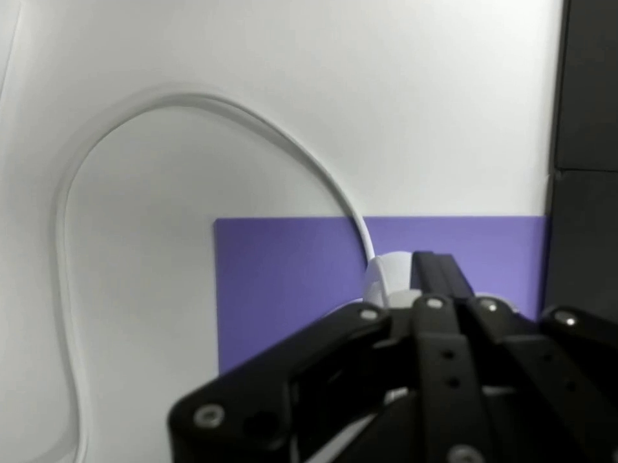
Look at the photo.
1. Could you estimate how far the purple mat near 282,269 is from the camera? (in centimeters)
36 cm.
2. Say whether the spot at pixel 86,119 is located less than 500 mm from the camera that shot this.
Yes.
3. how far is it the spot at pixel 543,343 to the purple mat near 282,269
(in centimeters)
27 cm.
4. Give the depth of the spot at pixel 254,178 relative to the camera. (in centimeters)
35 cm.
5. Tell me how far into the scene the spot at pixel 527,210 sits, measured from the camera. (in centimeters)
35 cm.
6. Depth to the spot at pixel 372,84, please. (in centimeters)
34 cm.
